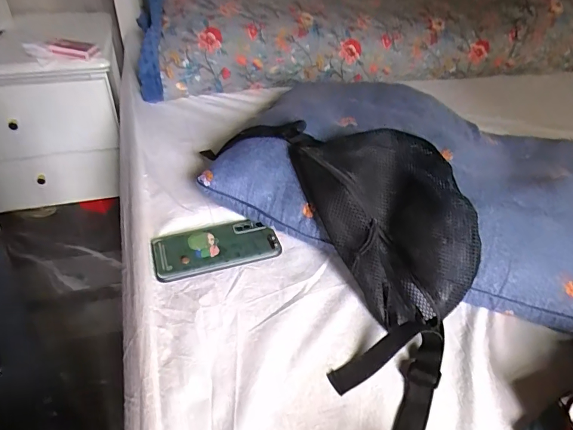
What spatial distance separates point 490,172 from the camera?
2.009ft

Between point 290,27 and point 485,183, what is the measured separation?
0.487m

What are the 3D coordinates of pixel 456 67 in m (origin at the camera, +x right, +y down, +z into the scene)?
(0.382, -0.332, 0.949)

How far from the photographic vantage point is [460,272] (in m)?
0.456

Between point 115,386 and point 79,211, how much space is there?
0.481 metres

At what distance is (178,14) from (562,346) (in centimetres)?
79.0

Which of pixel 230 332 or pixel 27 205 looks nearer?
pixel 230 332

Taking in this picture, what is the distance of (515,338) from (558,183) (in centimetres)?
22.5

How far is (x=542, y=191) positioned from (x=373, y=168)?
9.02 inches

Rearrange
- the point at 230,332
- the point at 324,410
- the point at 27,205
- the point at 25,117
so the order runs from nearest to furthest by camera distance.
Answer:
the point at 324,410 < the point at 230,332 < the point at 25,117 < the point at 27,205

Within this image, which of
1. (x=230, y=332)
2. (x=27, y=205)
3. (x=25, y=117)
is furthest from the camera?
(x=27, y=205)

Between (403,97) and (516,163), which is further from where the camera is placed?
(403,97)

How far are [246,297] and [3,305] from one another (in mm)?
254

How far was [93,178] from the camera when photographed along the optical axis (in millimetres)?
1036

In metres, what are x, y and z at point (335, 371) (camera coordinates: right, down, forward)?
(0.051, 0.162, 0.437)

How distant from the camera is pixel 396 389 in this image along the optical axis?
1.399ft

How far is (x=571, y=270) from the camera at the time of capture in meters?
0.472

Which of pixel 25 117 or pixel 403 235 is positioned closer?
pixel 403 235

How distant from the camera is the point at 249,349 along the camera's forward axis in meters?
0.454

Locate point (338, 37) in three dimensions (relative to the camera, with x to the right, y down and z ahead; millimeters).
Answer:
(106, -362, 864)

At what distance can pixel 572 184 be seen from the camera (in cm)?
55.4

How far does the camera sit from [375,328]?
0.483 meters

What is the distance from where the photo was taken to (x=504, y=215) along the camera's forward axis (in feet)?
1.675
